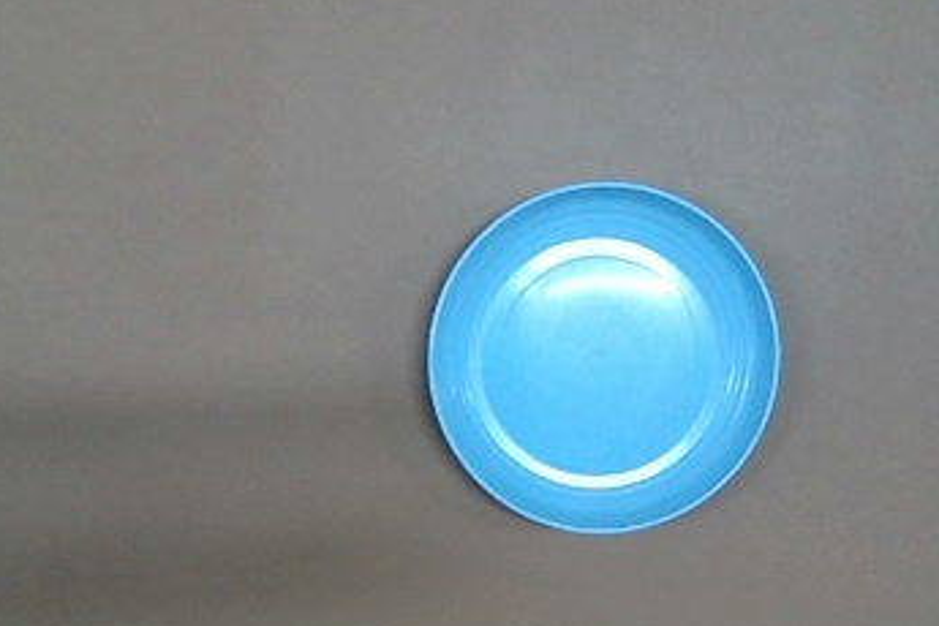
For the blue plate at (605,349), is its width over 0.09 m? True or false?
true
